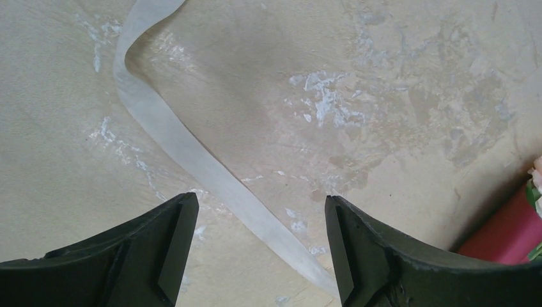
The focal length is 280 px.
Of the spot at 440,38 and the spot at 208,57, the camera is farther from the spot at 440,38.
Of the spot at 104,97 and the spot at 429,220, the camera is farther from the spot at 429,220.
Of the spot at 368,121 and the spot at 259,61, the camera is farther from the spot at 368,121.
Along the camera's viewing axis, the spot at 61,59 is 18.2 cm out.
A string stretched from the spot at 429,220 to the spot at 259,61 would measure 24.7 cm.
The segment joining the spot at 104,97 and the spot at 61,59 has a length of 3.4 cm.
